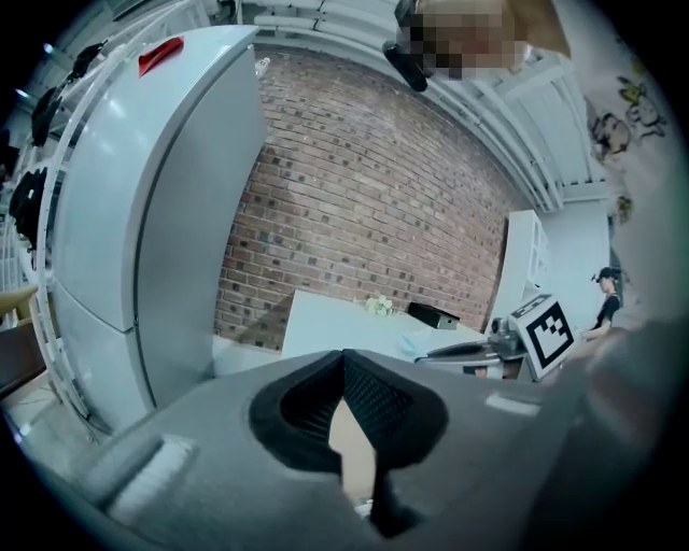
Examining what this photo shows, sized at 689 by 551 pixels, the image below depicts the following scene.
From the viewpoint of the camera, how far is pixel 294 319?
49.5 centimetres

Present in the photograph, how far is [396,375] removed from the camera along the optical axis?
69 mm

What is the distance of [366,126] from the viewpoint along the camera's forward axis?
0.833 metres

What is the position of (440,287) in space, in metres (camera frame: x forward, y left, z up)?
(1.118, -0.721, -0.109)

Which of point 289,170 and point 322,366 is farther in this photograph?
point 289,170

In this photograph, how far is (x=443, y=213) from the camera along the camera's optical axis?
1044 mm

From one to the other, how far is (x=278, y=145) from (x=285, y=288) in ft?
2.634

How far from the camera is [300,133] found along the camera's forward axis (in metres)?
0.753

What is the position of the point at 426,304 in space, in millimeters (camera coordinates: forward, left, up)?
(1101, -597, -223)

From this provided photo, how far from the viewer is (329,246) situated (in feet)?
2.876

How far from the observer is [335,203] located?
33.63 inches

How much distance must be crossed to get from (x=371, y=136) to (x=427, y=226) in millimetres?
699

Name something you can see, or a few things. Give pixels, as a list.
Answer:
- grey fridge (152,215)

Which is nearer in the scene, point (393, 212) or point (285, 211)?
point (285, 211)

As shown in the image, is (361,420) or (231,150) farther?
(231,150)

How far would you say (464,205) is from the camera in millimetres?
1096

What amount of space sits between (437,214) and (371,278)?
26.43 inches

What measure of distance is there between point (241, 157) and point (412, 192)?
0.979 m
